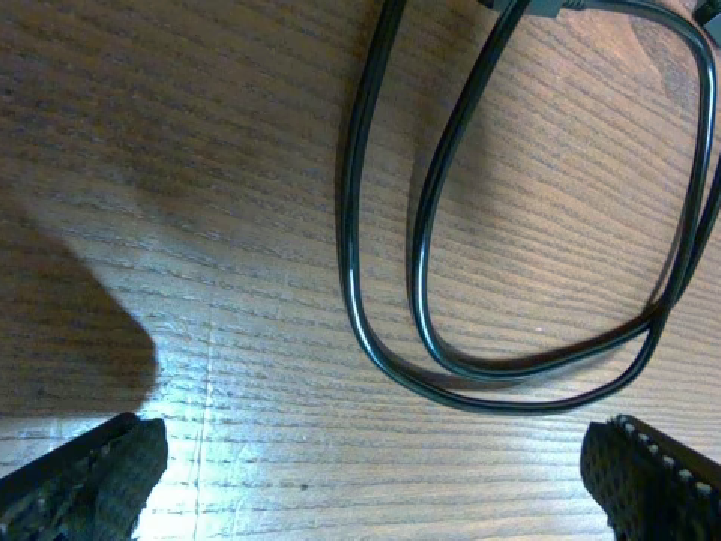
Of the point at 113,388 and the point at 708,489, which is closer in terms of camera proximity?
the point at 708,489

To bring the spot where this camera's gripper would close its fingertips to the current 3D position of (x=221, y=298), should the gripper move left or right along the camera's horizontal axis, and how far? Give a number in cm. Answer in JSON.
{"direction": "left", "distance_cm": 3.3}

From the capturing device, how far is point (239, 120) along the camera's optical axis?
0.098m

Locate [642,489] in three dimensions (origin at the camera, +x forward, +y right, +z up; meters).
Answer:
(0.082, 0.049, -0.038)

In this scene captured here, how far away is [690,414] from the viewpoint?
0.754ft

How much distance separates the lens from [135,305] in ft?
0.327

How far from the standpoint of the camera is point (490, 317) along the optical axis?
14.7 centimetres

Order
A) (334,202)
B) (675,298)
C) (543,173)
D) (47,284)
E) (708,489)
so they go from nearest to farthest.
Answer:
(708,489)
(47,284)
(334,202)
(543,173)
(675,298)

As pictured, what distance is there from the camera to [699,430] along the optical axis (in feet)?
0.788

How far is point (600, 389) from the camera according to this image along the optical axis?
182 mm

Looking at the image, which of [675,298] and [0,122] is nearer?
[0,122]

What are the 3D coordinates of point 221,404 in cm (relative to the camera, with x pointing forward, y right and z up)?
(11.5, -3.2, -3.1)

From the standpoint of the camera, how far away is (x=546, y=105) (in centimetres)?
13.2

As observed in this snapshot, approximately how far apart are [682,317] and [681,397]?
46 mm

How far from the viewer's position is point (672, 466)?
7.4cm

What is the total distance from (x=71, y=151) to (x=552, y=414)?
0.544 feet

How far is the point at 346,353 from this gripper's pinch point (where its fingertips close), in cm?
3.5

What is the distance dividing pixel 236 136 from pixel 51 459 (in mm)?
64

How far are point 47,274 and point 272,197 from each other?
0.044 meters

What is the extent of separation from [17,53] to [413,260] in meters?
0.089

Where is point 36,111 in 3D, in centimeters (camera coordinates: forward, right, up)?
(8.3, -5.4, 2.7)

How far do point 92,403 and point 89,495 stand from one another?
0.025 metres

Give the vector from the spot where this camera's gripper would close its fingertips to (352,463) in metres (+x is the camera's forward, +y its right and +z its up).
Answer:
(0.044, -0.005, -0.021)

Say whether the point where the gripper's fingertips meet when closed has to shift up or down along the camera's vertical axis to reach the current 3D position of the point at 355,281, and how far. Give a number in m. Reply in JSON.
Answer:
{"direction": "up", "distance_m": 0.031}

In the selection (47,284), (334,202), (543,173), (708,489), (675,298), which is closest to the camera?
(708,489)

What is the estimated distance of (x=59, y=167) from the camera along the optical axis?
8.7 centimetres

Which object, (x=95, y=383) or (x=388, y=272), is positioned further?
(x=388, y=272)
